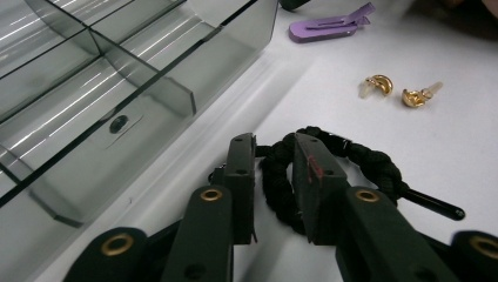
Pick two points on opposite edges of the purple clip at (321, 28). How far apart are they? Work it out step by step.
Physical size ≈ 4.9 cm
Endpoints: (291, 37), (366, 17)
Apparent size = sqrt((366 - 291)^2 + (37 - 17)^2) = 78 px
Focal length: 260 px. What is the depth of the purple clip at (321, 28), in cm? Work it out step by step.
Distance from the camera = focal length * physical size / apparent size = 260 * 4.9 / 78 = 16.3 cm
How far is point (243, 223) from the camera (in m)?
0.073
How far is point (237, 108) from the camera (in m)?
0.128
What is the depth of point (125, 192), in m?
0.104
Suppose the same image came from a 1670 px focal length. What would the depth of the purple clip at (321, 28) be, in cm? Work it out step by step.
Distance from the camera = focal length * physical size / apparent size = 1670 * 4.9 / 78 = 104.9 cm
